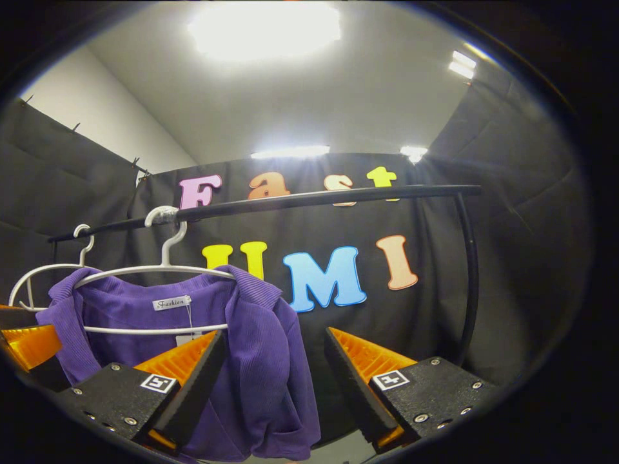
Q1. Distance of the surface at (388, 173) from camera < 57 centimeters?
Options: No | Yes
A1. No

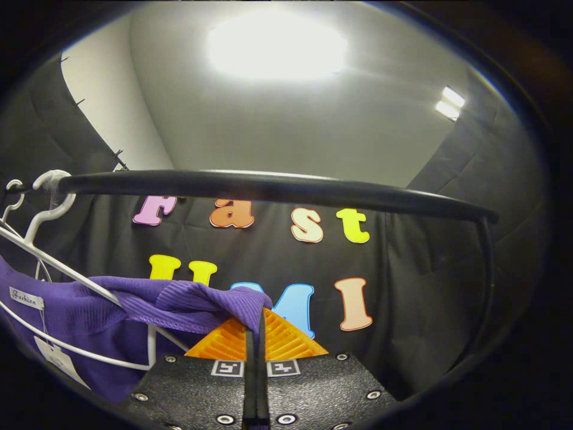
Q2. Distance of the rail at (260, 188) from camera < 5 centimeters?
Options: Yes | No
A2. No

